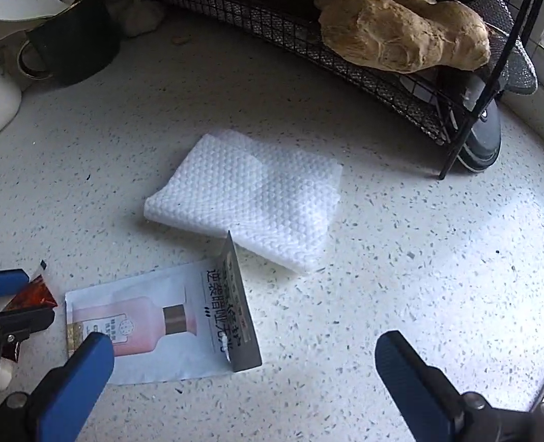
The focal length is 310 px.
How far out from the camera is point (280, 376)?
13.4cm

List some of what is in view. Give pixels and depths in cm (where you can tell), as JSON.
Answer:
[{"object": "folded white paper towel", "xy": [249, 198], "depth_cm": 16.6}, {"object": "black wire rack", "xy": [379, 89]}, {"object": "silver-white sachet", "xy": [162, 325], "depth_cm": 14.5}, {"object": "dark utensil cup", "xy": [76, 40], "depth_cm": 22.0}]

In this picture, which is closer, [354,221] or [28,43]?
[354,221]

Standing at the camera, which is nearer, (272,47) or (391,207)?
(391,207)

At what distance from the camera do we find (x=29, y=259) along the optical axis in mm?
168

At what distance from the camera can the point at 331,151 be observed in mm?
193

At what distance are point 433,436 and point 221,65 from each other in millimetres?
279

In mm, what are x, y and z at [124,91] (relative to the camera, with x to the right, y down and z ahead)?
(-129, -119, 238)

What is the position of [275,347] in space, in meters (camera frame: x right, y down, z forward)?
(0.002, 0.061, 0.141)

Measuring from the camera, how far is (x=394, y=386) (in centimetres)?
8.7

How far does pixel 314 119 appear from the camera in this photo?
0.676 feet

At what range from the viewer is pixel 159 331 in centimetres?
14.4

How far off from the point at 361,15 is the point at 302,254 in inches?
4.83

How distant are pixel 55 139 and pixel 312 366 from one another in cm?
27.0

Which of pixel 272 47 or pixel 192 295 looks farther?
pixel 272 47

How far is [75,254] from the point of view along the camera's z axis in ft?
0.551

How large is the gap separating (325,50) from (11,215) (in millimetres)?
272

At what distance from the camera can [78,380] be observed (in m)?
0.070
